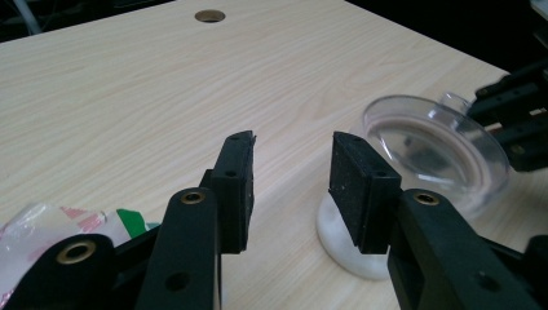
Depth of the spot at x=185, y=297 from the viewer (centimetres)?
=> around 4.8 cm
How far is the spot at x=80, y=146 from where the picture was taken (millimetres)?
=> around 261 mm
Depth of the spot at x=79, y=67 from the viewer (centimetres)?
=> around 33.9 cm
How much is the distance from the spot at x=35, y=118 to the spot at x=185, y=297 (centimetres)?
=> around 33.0 cm
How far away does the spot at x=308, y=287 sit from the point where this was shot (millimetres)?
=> around 195 mm
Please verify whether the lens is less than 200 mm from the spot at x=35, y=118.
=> no
